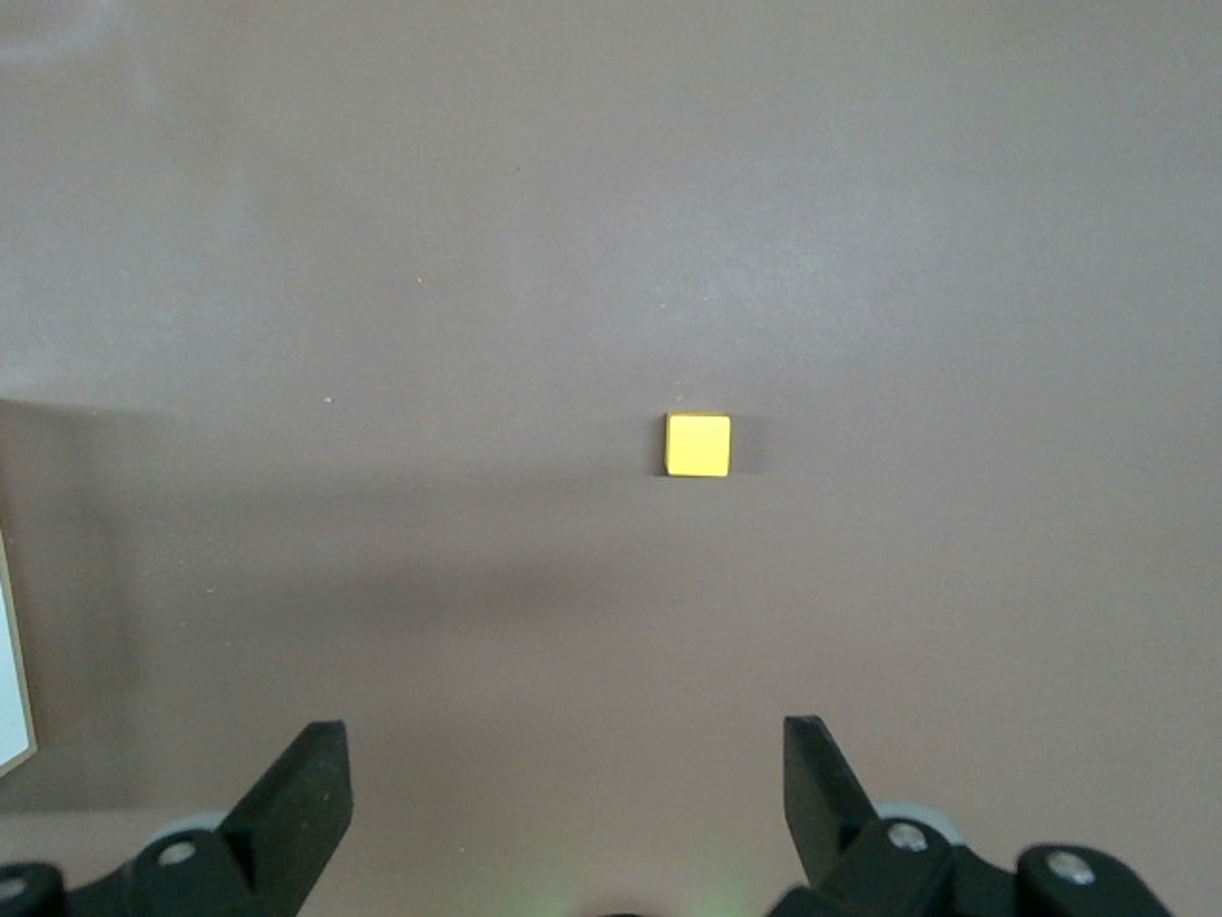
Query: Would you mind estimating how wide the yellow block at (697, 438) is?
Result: 5cm or so.
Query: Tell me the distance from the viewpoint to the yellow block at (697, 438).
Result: It's 63cm away.
